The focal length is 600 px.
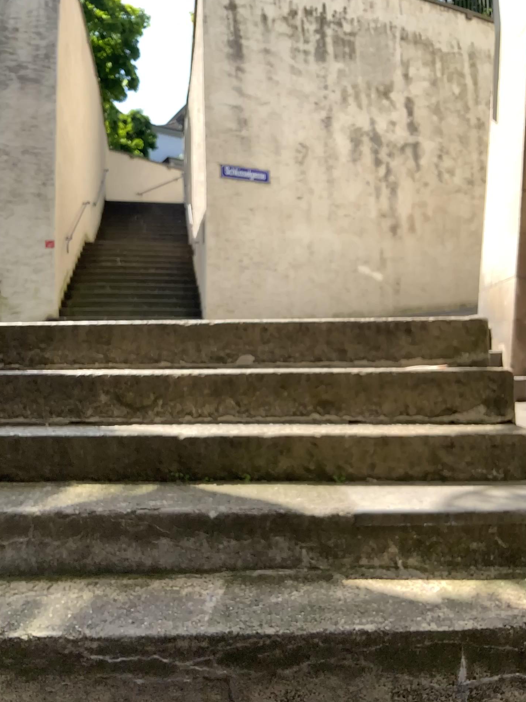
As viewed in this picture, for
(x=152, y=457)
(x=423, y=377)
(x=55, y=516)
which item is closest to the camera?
(x=55, y=516)

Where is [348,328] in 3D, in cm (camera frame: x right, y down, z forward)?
(33, -9, 229)

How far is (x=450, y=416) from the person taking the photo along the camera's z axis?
2.02 m

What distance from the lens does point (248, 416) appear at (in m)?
2.03

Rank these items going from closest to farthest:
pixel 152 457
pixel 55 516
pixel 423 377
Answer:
pixel 55 516 → pixel 152 457 → pixel 423 377

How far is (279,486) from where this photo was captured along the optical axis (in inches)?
67.5

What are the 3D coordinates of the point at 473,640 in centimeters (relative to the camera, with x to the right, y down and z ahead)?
(42, 58, 120)

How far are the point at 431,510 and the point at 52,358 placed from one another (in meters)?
1.53

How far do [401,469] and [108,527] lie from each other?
2.75ft

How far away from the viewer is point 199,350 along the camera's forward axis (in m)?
2.32

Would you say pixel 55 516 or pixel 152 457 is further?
pixel 152 457

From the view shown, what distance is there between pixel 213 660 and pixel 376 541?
19.7 inches

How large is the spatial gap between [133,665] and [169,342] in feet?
4.30

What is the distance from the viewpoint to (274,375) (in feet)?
6.79

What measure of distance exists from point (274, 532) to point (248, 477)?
31 cm

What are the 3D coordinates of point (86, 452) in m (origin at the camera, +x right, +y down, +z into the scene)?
(-0.53, 0.30, 1.78)

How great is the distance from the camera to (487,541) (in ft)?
4.88

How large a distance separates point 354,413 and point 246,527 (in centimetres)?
69

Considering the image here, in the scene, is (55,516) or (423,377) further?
(423,377)

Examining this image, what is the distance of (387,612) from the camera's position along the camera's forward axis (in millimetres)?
1250

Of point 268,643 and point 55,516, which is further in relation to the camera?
point 55,516

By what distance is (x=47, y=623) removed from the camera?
1241 millimetres

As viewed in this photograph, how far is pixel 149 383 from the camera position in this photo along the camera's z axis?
81.5 inches
